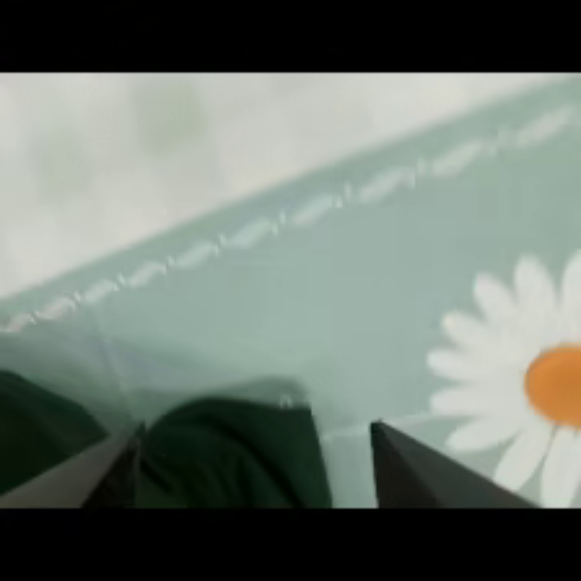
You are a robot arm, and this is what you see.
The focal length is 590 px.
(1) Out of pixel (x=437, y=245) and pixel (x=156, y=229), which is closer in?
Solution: Pixel (x=437, y=245).
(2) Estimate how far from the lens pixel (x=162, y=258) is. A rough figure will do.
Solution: Roughly 13 inches.
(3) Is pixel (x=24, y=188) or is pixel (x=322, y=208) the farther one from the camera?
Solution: Pixel (x=24, y=188).
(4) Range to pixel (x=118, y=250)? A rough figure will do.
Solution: Roughly 14 inches.
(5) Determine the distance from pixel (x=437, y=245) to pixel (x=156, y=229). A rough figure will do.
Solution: Roughly 6 inches.
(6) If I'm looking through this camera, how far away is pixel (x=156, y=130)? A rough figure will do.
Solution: Roughly 13 inches.
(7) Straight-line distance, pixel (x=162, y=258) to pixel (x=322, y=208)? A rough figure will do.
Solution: Roughly 4 inches.
